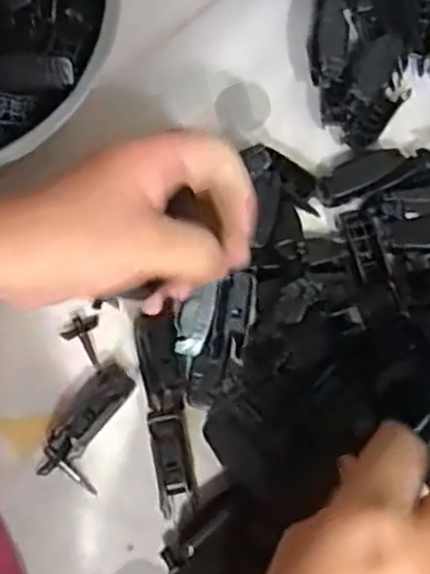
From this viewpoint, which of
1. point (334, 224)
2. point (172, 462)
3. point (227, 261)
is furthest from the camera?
point (334, 224)

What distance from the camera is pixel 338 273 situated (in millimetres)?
360

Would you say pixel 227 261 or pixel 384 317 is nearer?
pixel 227 261

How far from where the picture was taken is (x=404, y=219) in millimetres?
369

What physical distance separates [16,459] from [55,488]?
0.93 inches

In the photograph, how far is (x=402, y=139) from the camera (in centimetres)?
39.1

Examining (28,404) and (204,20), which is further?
(204,20)

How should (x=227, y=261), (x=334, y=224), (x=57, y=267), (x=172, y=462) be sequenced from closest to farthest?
(x=57, y=267)
(x=227, y=261)
(x=172, y=462)
(x=334, y=224)

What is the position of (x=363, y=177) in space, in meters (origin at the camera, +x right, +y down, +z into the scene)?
(0.080, -0.060, 0.371)

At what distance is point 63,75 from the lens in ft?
1.053

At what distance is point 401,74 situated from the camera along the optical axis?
38.9cm

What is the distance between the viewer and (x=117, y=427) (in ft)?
1.169

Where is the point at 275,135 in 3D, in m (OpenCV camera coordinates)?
(0.035, -0.088, 0.390)

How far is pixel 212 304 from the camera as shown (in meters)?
0.347

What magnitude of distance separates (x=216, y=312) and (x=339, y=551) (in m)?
0.138

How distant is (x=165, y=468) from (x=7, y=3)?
239 millimetres

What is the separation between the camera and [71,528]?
0.345 m

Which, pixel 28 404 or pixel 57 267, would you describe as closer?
pixel 57 267

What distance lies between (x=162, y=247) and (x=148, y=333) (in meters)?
0.095

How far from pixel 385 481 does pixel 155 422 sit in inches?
5.14

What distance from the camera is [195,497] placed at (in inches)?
13.86

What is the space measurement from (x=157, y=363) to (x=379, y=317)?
112 millimetres

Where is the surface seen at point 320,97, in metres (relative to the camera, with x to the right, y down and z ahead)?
(0.060, -0.108, 0.385)
